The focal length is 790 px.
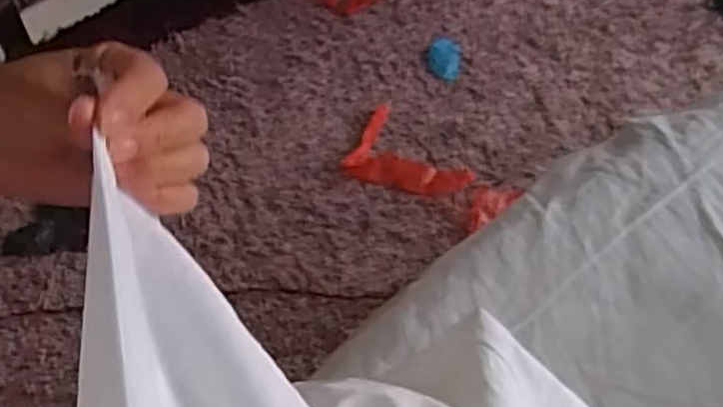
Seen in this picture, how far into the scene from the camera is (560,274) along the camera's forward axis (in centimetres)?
77.7

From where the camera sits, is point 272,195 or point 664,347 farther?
point 272,195

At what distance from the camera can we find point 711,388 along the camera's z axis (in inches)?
27.53

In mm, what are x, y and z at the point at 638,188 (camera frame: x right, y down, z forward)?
(295, -16, 842)

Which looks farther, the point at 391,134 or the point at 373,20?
the point at 373,20

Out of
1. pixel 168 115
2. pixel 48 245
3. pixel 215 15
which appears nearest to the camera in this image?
pixel 168 115

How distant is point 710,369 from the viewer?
71.1 cm

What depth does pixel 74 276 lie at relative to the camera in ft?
4.634

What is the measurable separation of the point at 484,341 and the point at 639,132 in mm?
549

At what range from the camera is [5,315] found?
1.372 metres

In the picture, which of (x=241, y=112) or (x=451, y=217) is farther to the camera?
(x=241, y=112)

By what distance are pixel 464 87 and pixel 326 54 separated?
1.042ft

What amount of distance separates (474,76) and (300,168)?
0.438 m

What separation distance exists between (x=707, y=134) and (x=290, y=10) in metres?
1.172

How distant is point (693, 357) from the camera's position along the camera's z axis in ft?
2.368

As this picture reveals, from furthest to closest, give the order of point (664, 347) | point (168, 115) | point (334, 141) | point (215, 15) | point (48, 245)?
point (215, 15)
point (334, 141)
point (48, 245)
point (664, 347)
point (168, 115)

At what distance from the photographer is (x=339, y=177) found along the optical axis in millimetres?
1535

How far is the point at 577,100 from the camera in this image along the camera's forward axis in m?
1.660

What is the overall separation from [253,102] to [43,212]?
1.526ft

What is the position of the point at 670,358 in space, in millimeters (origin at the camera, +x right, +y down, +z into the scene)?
(283, 141, 722)

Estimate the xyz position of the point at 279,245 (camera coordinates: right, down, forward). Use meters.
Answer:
(-0.152, 0.077, 1.465)

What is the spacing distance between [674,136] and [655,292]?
20.9 cm

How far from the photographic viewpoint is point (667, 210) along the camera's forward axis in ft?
2.701
